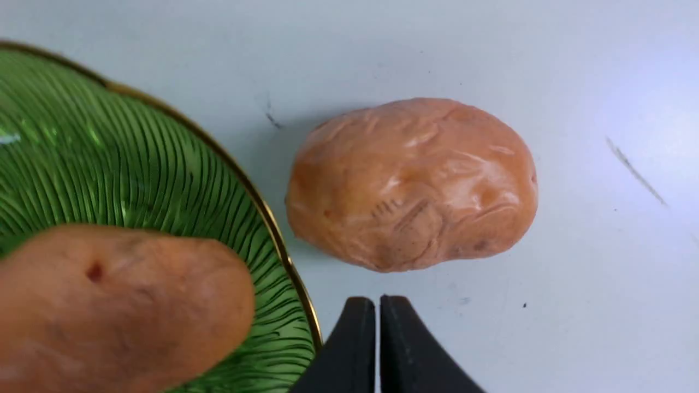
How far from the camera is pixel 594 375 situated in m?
0.231

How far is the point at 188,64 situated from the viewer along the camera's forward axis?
0.214 metres

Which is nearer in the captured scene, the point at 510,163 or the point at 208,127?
the point at 510,163

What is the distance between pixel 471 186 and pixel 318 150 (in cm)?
5.3

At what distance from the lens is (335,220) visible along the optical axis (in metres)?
0.165

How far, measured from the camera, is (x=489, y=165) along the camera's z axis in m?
0.163

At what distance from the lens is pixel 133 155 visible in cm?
20.0

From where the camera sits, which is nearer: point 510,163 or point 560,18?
point 510,163

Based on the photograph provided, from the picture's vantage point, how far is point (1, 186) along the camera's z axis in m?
0.205

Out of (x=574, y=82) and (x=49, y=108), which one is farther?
(x=574, y=82)

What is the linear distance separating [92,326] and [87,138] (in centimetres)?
7.6

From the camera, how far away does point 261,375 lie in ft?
0.711

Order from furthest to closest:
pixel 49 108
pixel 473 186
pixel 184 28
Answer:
pixel 184 28 > pixel 49 108 > pixel 473 186

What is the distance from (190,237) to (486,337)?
0.140 meters

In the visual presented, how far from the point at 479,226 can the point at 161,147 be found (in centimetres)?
12.5

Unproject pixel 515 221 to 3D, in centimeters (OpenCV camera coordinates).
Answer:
(5.3, 0.6, 16.8)

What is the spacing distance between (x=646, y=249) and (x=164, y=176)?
0.215 meters

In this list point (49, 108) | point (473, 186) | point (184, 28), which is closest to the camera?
point (473, 186)

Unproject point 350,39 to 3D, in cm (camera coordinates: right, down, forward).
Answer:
(-0.4, -7.3, 21.6)

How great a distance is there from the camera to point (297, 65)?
21.6 centimetres

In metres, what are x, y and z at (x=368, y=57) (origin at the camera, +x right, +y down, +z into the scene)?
(0.004, -0.065, 0.217)

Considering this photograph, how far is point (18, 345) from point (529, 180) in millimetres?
178

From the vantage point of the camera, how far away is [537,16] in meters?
0.219
